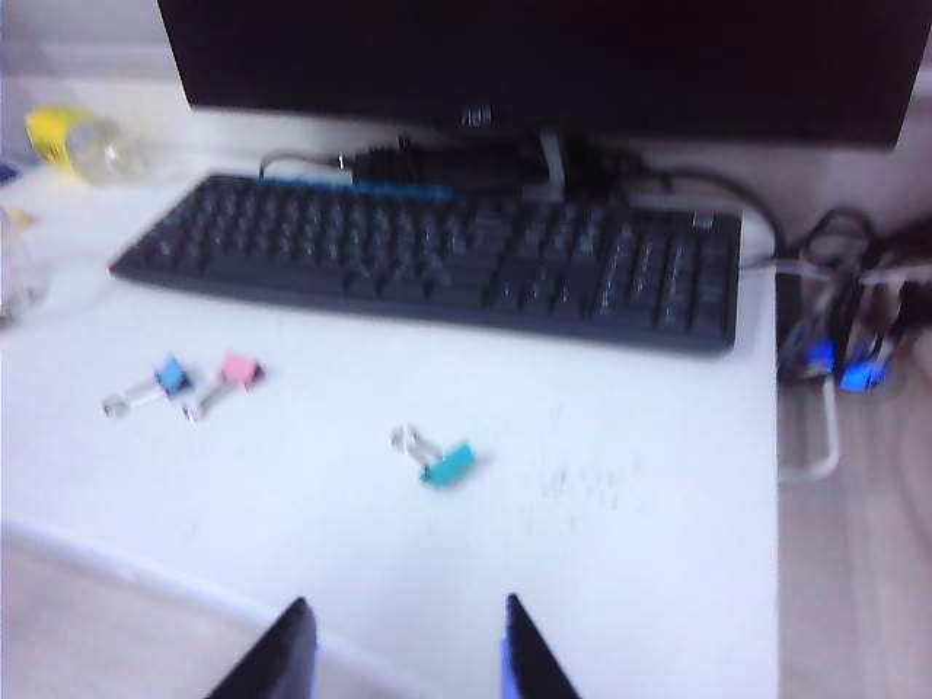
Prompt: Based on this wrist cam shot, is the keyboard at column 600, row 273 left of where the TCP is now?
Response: no

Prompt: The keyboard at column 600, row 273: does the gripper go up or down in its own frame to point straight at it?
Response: down

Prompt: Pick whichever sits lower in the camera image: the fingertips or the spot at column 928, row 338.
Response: the fingertips

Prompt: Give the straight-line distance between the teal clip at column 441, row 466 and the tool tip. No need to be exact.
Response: 22 cm

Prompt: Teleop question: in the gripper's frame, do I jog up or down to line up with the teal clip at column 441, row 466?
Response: down

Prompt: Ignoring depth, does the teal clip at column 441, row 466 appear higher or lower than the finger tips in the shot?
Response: higher

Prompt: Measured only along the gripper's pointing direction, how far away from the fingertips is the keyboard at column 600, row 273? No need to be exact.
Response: 33 cm

